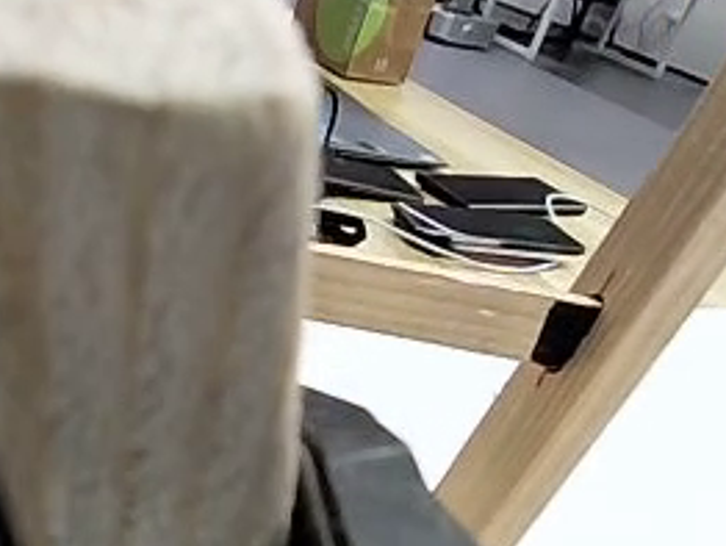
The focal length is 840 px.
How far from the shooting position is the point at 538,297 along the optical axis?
176mm

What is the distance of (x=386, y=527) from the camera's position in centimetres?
6.4

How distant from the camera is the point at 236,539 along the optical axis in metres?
0.064

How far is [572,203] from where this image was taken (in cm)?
90.4

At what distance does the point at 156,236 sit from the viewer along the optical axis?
0.052m

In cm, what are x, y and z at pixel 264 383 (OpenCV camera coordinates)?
(-0.7, 0.8, 5.8)

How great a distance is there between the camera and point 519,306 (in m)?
0.175

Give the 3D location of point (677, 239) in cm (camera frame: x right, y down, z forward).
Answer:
(5.3, -0.5, 16.6)

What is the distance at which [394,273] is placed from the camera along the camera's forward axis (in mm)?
166

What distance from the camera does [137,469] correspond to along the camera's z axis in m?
0.058

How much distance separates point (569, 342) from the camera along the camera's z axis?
0.593ft
